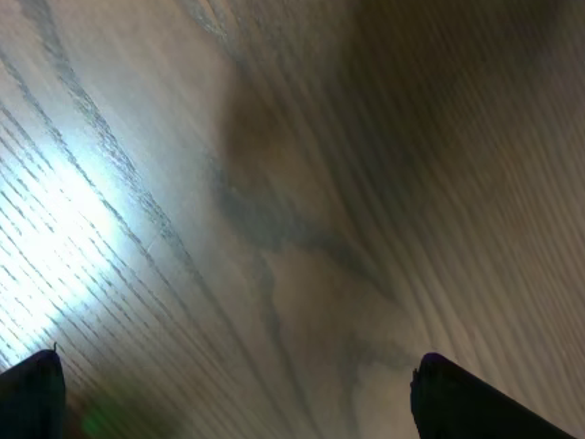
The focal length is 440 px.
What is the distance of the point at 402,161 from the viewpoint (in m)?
0.220

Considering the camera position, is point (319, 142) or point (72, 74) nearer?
point (72, 74)

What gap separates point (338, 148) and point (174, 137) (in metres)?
0.076

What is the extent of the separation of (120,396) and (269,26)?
0.646 feet

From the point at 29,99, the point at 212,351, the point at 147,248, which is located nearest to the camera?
the point at 29,99

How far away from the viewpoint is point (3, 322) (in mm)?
200

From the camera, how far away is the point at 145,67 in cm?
18.4

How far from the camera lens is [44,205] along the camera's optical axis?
0.622ft

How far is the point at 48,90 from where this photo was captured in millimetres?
178

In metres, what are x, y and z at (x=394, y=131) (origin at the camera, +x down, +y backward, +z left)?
(-0.042, -0.215, -0.047)

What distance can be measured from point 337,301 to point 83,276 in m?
0.128

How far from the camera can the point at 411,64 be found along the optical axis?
0.208 metres

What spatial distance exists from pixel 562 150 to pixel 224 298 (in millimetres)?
185

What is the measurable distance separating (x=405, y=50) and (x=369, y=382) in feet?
0.566

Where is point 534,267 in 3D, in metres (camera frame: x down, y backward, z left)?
(0.025, -0.251, -0.128)

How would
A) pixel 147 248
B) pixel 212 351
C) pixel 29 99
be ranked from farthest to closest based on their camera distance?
pixel 212 351, pixel 147 248, pixel 29 99

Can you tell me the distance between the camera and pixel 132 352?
218mm

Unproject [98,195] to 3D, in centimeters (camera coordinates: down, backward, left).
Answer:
(-1.1, -19.3, 8.9)

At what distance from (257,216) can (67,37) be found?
0.374ft

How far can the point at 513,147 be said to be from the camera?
0.230 m

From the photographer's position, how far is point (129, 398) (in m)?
0.224

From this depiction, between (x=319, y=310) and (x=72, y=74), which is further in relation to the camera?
(x=319, y=310)
